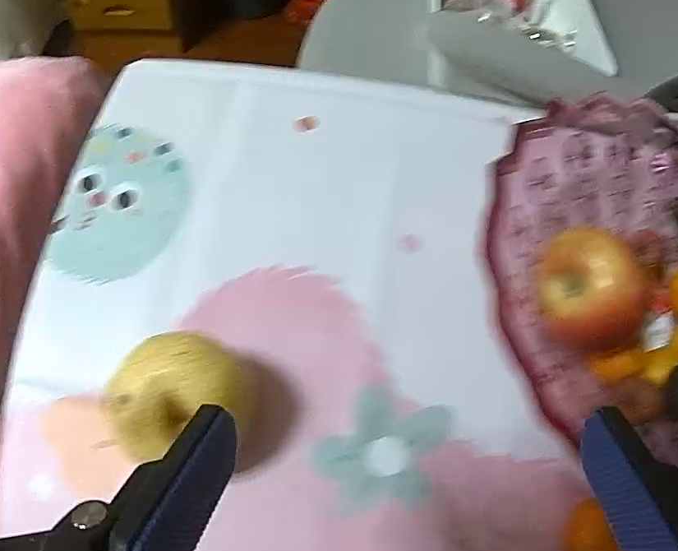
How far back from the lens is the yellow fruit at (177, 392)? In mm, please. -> I'd estimate 209 mm.
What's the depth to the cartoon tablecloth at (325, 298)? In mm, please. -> 291 mm, roughly.
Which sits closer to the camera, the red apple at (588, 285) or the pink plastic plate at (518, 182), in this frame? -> I'd say the red apple.
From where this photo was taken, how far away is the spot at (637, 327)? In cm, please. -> Maybe 23 cm.
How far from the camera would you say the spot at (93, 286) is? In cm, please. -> The spot at (93, 286) sits about 28 cm away.
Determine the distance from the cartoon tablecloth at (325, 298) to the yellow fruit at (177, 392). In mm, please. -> Somewhere around 110 mm.
